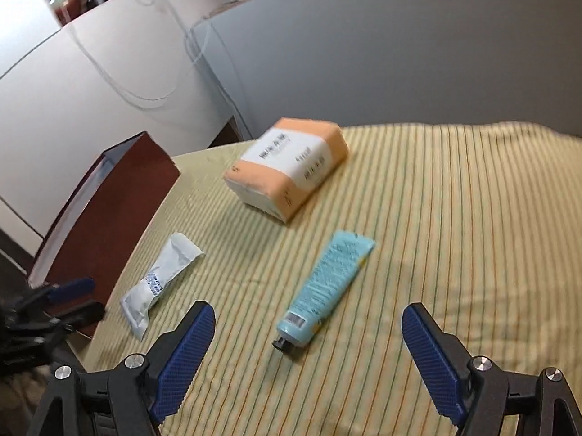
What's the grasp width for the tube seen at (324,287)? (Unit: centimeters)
3.0

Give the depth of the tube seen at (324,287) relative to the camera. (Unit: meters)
0.203

